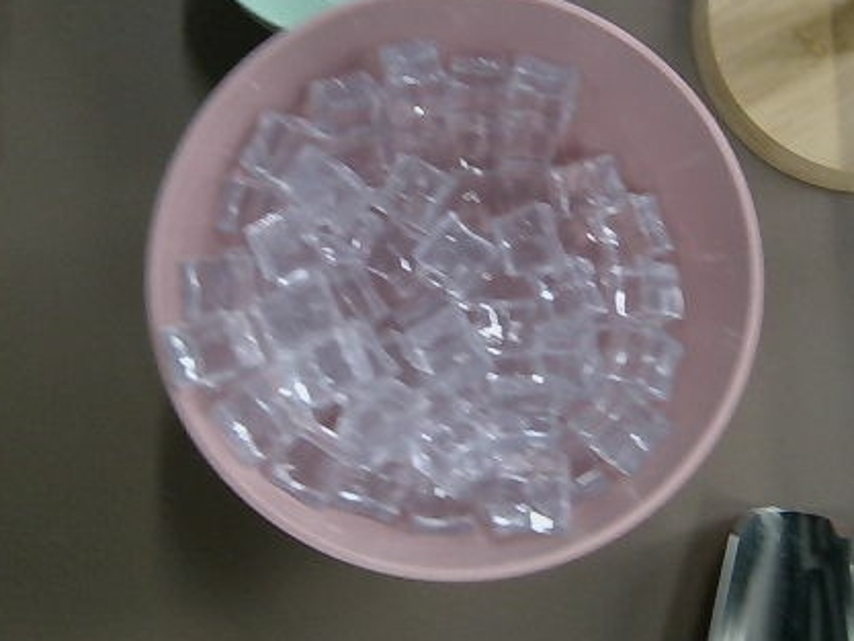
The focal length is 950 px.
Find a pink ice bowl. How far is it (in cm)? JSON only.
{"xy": [447, 275], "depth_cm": 35.8}
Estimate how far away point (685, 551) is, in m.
0.399
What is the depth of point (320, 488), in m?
0.316
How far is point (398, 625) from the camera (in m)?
0.381
